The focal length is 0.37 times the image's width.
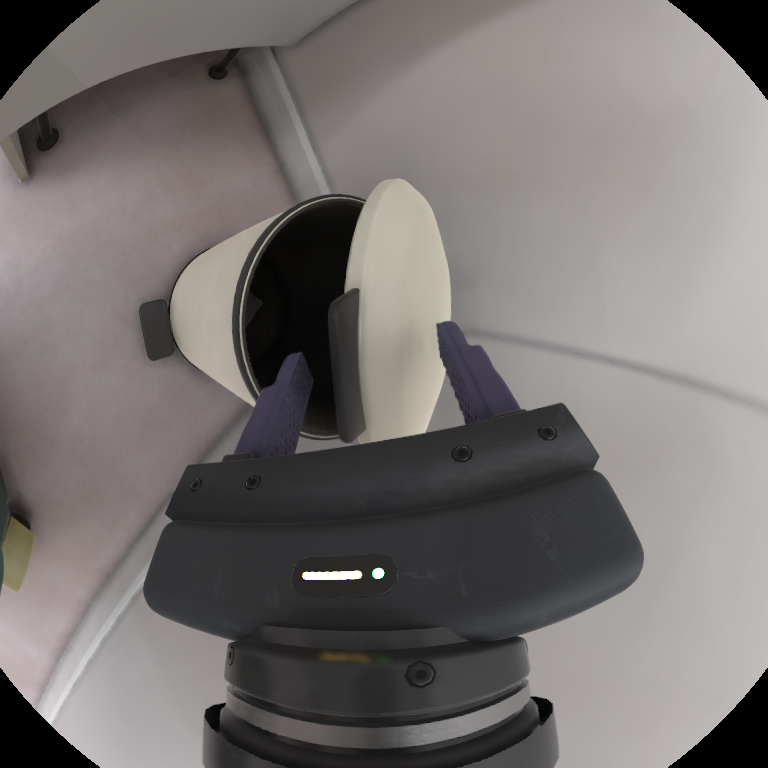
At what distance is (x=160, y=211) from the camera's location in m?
0.318

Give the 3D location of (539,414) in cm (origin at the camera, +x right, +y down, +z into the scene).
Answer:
(3.8, 0.7, 6.2)

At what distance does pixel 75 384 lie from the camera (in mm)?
270

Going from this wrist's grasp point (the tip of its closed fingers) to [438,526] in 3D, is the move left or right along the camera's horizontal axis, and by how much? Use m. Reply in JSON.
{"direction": "right", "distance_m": 0.016}

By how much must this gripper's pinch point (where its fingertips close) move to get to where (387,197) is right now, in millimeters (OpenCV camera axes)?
(9, -93, -7)

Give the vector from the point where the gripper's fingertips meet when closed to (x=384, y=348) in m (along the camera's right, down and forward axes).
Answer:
(0.007, -0.001, -0.007)

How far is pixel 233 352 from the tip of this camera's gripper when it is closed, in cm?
12.0

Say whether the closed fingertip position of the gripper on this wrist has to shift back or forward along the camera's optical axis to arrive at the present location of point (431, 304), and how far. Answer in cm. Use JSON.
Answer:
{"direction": "forward", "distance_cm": 2.5}

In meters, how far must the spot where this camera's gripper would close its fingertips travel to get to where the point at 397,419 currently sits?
0.045

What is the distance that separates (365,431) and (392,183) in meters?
0.159

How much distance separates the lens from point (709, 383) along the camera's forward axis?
25.5 cm

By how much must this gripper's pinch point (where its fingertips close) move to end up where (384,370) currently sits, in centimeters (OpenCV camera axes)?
(0.7, 1.0, -0.3)

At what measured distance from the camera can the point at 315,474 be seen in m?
0.063

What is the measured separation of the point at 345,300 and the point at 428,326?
0.239 feet

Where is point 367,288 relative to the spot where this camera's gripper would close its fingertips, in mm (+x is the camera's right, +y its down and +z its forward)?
(-1, -29, -18)

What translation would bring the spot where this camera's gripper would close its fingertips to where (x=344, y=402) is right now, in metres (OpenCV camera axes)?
(-0.011, 0.025, -0.023)

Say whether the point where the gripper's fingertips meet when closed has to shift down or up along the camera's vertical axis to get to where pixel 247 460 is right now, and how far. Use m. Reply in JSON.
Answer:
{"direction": "down", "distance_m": 0.037}

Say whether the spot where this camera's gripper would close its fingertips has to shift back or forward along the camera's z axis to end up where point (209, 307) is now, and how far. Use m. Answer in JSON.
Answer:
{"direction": "forward", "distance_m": 0.074}

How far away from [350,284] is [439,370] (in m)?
0.107

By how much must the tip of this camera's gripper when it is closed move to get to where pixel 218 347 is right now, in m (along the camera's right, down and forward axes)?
(-0.139, -0.016, 0.072)
